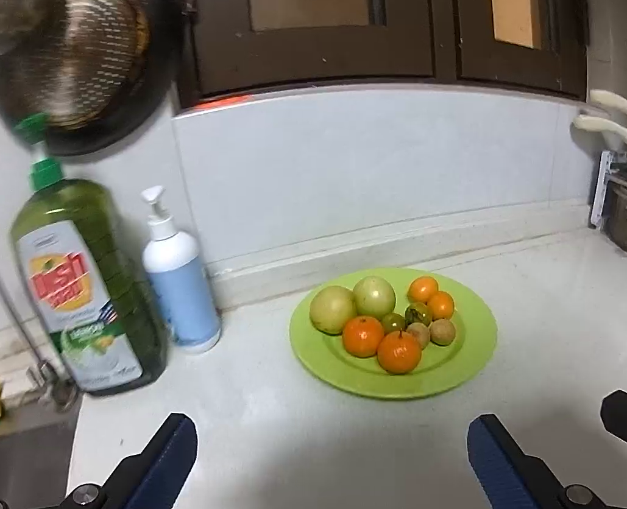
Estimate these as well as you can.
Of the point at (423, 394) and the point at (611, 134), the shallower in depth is the point at (423, 394).
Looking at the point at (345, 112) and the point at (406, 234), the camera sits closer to the point at (345, 112).
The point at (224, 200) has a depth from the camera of 44.0 centimeters.
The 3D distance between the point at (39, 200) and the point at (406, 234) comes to 45.3 centimeters.
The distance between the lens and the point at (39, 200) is 27.0 centimeters.
